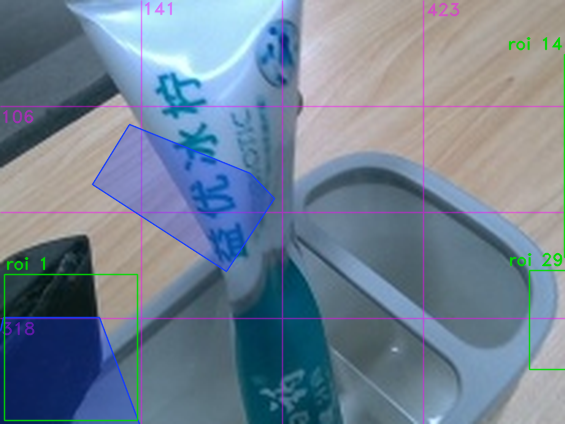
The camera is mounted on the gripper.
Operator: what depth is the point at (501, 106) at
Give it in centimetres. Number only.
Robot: 33.2
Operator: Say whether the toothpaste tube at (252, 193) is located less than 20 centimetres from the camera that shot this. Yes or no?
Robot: yes
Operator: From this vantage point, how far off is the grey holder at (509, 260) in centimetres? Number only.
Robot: 15.0
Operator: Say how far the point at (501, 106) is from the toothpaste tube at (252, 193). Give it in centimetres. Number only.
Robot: 25.8
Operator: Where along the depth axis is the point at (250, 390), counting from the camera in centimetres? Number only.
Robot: 14.1
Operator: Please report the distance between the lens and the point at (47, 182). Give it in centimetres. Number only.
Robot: 34.7
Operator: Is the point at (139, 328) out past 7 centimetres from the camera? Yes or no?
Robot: yes
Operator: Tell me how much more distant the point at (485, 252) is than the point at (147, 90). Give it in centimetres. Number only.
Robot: 5.1
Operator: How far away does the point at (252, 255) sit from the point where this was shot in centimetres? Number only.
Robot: 11.9
